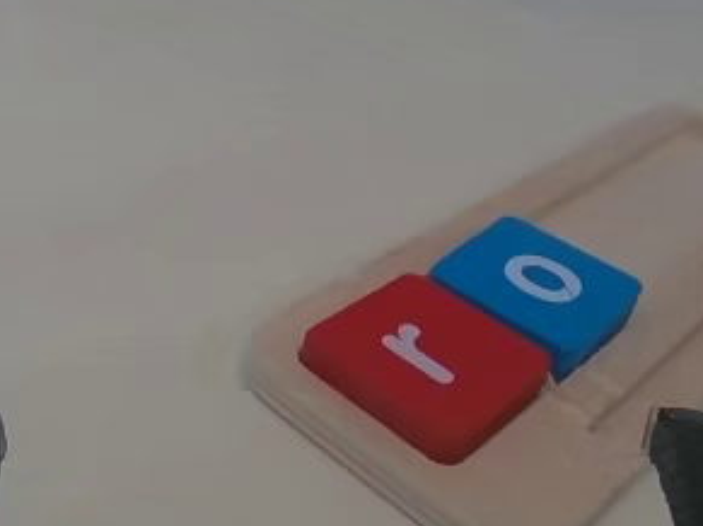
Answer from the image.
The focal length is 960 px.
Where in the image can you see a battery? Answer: The camera can't see the battery from here.
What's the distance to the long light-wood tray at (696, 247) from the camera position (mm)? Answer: 225 millimeters.
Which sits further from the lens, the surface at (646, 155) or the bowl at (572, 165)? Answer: I'd need a view that shows the bowl, and this one doesn't.
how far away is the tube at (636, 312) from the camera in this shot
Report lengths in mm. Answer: I can't find the tube in this picture.
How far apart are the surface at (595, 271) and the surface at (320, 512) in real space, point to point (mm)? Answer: 81 millimeters.
